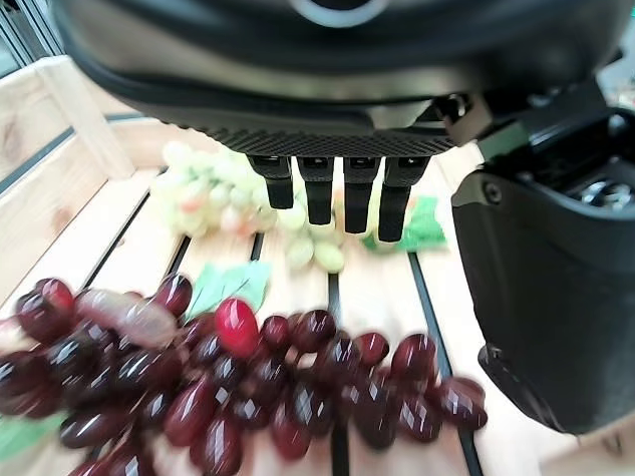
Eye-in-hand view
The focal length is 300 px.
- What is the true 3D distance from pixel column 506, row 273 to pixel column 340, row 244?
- 19.3 centimeters
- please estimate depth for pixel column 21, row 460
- 17.5 centimeters
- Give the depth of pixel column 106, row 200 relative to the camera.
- 34.3 centimeters
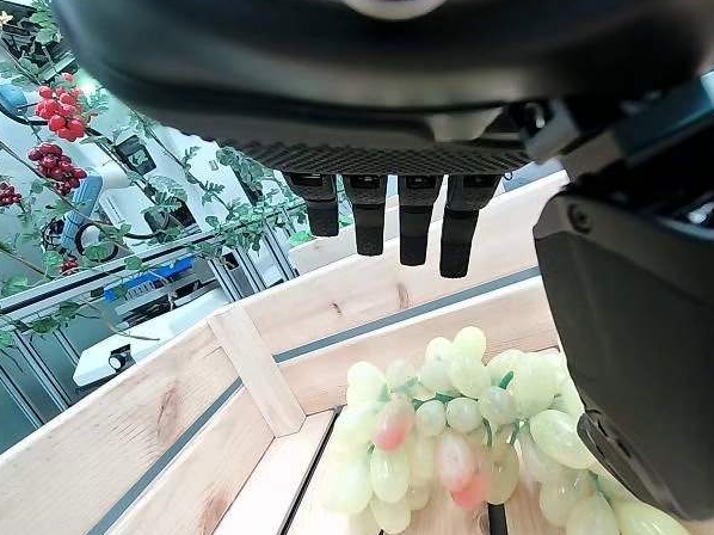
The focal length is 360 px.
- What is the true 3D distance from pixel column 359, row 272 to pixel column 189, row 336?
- 16.2 centimeters
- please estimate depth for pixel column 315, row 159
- 7.9 centimeters
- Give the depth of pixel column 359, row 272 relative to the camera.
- 34.2 centimeters
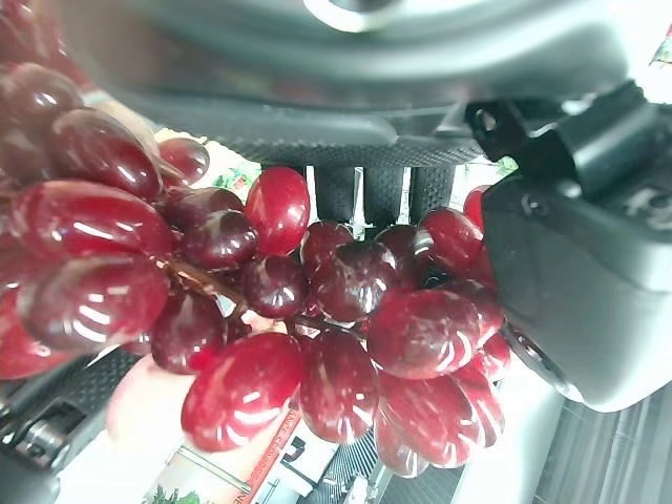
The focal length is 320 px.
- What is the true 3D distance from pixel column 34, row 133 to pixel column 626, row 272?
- 14.5 centimeters
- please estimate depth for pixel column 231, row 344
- 8.5 centimeters
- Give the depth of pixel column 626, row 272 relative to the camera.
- 5.2 centimeters
